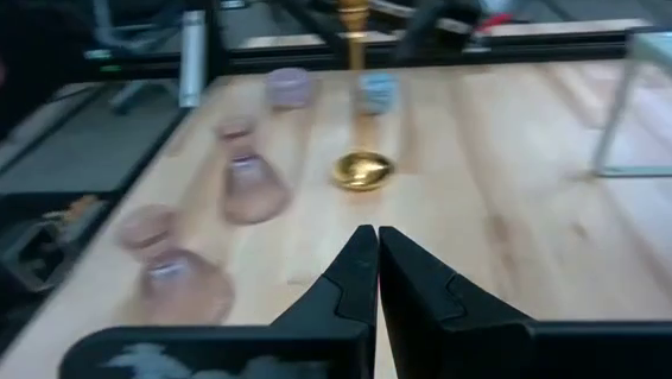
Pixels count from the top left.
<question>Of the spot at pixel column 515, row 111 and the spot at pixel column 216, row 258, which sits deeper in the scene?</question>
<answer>spot at pixel column 515, row 111</answer>
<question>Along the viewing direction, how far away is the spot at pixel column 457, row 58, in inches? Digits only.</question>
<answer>24</answer>
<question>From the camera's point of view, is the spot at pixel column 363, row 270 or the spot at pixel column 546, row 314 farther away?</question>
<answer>spot at pixel column 546, row 314</answer>
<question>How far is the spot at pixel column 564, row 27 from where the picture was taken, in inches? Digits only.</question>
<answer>27</answer>
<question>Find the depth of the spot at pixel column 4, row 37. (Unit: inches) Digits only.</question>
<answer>21</answer>
